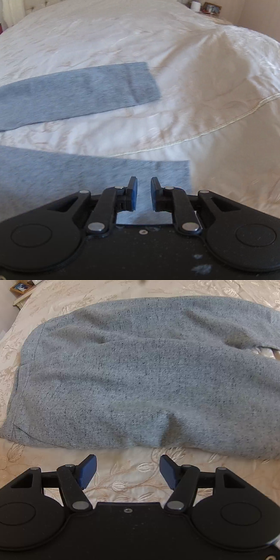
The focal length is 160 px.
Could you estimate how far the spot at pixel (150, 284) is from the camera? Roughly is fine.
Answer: 334 millimetres
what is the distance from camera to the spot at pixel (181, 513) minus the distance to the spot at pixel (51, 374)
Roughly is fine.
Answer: -184 millimetres
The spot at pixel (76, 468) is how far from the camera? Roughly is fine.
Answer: 102 millimetres
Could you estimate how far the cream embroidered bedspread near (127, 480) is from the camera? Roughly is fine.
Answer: 191 millimetres
